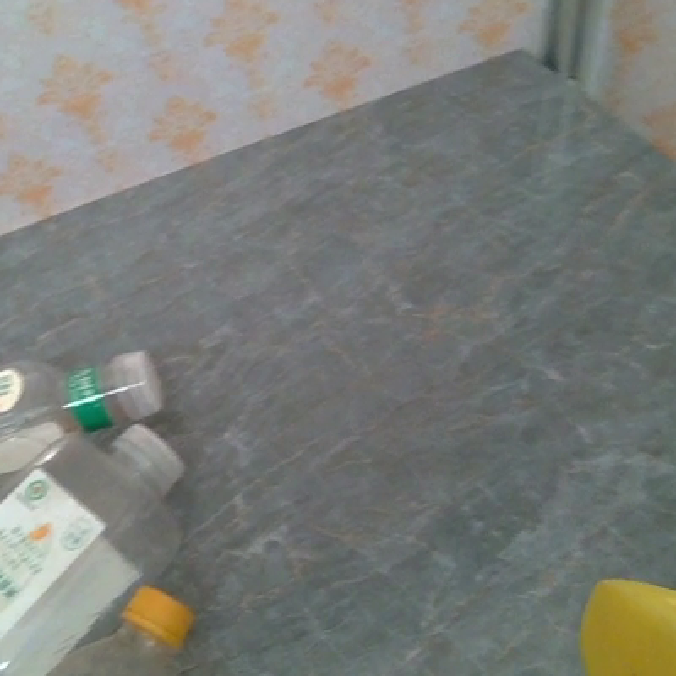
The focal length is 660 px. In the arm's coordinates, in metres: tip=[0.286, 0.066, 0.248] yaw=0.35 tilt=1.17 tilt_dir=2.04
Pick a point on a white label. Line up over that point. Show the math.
White label: at (16, 553)
Going straight down, the gripper lands: below the picture
Offset right in the picture ~ -0.169 m
Offset up in the picture ~ 0.104 m
Picture right, in the arm's axes = (cos(yaw), sin(yaw)) = (cos(0.35), sin(0.35)) = (0.939, 0.343)
Picture up, in the arm's axes = (-sin(yaw), cos(yaw)) = (-0.343, 0.939)
Move = offset right * picture right + offset up * picture up = -0.169 * (0.939, 0.343) + 0.104 * (-0.343, 0.939) = (-0.194, 0.040) m
Target = tip + move = (0.286, 0.066) + (-0.194, 0.040) = (0.092, 0.106) m
Length of the move = sqrt((-0.194)**2 + 0.040**2) = 0.198 m
Lined up before moving (within 0.02 m)? 0.198 >= 0.02, so no
